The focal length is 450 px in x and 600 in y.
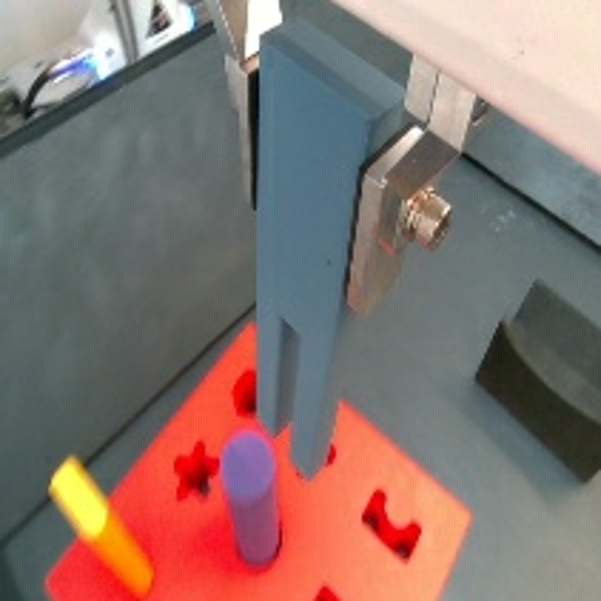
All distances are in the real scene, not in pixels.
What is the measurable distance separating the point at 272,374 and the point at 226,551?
7.05 inches

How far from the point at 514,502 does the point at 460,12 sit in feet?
1.318

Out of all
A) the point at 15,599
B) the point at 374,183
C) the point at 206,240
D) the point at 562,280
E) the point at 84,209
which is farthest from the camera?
the point at 562,280

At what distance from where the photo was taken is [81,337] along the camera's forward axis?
1.331 feet

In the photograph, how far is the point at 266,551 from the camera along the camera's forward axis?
1.014 ft

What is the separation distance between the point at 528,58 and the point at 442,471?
0.384 m

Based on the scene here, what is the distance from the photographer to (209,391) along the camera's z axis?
393mm

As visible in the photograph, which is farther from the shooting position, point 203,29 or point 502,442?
point 203,29

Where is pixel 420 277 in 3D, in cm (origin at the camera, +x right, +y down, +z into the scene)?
(14.0, -2.0, 52.8)

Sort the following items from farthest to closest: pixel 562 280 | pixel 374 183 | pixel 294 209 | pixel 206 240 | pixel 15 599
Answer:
1. pixel 562 280
2. pixel 206 240
3. pixel 15 599
4. pixel 294 209
5. pixel 374 183

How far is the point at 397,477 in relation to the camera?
0.358 m

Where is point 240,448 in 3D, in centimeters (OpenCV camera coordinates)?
(-3.5, 6.6, 26.1)

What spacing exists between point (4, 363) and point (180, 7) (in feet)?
1.422

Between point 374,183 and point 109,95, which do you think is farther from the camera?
point 109,95

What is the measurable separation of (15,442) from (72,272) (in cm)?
12.3

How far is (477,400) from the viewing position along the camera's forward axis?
45.1cm

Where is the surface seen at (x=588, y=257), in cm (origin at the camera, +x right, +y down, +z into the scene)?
(34.8, -3.9, 54.7)

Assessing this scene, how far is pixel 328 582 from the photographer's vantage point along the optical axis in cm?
31.8

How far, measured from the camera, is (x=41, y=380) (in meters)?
0.389

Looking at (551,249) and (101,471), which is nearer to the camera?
(101,471)

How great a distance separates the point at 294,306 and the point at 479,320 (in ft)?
1.273

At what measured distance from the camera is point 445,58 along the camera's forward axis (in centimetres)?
8.3

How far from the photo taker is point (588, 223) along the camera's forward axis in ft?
1.803
